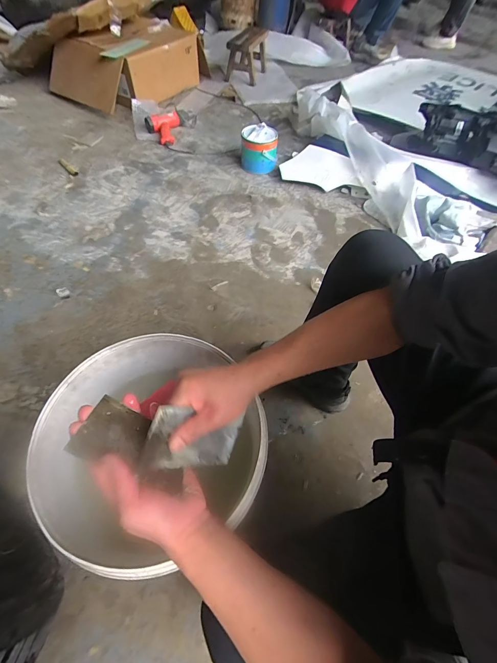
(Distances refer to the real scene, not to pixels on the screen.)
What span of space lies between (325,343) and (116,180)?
1370mm

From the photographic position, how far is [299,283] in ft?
3.599

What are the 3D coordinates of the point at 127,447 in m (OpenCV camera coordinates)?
(-0.134, 0.129, 0.340)

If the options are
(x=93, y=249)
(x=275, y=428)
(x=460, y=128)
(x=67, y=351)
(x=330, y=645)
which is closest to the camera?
(x=330, y=645)

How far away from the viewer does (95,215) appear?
1.212 m

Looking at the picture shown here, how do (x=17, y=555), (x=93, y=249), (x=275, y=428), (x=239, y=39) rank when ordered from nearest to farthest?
(x=17, y=555)
(x=275, y=428)
(x=93, y=249)
(x=239, y=39)

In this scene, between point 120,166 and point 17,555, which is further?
point 120,166

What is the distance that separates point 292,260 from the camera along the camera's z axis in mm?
1158

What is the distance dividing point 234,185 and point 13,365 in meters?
1.085

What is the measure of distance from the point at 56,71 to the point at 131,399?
2174mm

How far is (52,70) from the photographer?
65.89 inches

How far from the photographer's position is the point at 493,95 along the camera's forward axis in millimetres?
2000

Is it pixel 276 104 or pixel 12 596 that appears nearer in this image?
pixel 12 596

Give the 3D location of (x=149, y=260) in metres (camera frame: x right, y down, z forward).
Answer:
(-0.355, -0.255, 1.099)

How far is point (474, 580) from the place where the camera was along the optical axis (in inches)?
8.52

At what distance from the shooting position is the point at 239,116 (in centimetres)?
175.0

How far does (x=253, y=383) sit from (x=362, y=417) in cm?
57.6

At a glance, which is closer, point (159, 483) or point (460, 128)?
point (159, 483)

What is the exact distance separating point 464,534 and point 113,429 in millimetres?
342

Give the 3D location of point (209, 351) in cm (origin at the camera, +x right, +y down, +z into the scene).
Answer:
(-6.4, 3.3, 50.6)

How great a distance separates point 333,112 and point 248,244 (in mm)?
918

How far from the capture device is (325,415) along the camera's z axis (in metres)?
0.824

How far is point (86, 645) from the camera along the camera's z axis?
56.1 centimetres
